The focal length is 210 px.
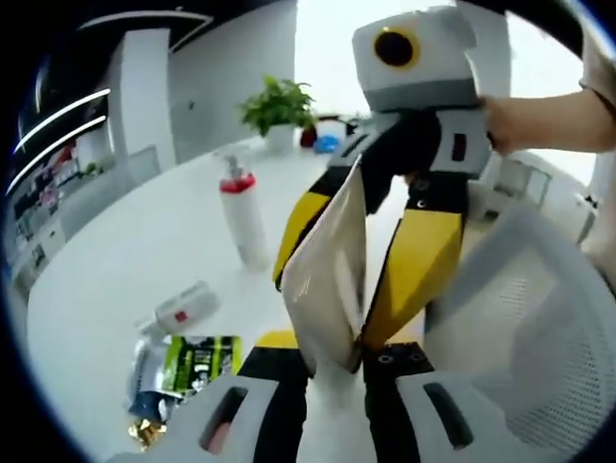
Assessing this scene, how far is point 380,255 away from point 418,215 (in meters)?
0.243

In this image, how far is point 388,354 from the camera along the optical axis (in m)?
0.071

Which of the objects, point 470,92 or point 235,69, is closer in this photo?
point 470,92

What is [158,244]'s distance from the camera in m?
0.365

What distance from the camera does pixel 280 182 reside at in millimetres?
587

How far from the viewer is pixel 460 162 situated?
7.2 cm

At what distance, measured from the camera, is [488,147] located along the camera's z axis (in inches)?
2.59

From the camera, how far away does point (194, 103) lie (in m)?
2.238

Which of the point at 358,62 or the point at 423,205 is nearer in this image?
the point at 423,205

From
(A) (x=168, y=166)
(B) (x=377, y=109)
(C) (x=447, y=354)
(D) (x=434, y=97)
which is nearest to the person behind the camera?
(D) (x=434, y=97)

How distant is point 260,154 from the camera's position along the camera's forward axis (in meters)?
0.926

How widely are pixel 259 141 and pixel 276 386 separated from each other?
1401 mm

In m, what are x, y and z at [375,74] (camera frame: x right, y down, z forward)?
(0.038, -0.097, 0.098)

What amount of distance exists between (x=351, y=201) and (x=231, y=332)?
0.700ft

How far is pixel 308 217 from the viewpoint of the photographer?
10.4 centimetres

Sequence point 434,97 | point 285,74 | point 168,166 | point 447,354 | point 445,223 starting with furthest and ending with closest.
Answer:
point 168,166 → point 285,74 → point 447,354 → point 434,97 → point 445,223

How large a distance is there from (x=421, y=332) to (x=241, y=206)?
248 millimetres

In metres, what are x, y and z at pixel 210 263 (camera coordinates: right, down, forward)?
(-0.157, 0.051, 0.312)

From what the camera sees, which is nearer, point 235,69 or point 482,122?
point 482,122

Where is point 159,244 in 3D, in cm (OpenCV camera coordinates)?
(-31.2, 2.6, 36.4)

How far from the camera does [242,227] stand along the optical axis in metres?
0.252

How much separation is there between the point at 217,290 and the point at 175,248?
6.40 inches

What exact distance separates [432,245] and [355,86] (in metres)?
2.269
